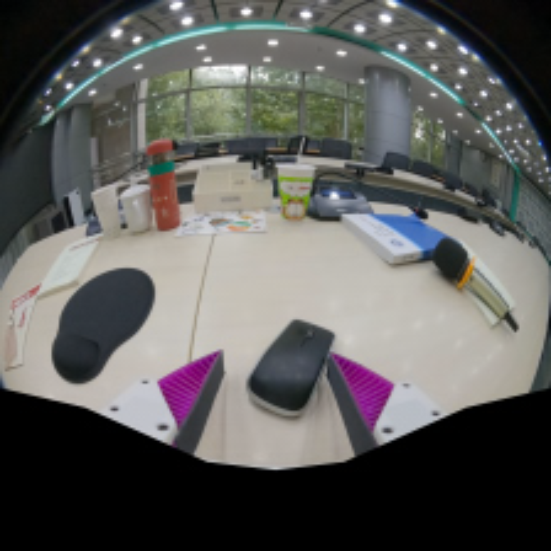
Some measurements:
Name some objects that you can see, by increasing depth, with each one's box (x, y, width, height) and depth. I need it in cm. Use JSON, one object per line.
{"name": "red bottle", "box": [148, 140, 32, 91], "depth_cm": 37.1}
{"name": "white paper cup", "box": [91, 184, 30, 55], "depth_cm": 38.4}
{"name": "blue and white box", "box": [342, 214, 103, 52], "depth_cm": 39.8}
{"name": "white mug", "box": [121, 184, 32, 50], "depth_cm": 40.6}
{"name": "white paper cup", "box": [278, 162, 37, 59], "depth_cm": 43.0}
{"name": "colorful paper sheet", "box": [175, 209, 91, 27], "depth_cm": 50.2}
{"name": "gray electronic device", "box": [307, 184, 67, 37], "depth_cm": 53.4}
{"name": "beige box", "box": [192, 162, 81, 52], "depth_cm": 56.2}

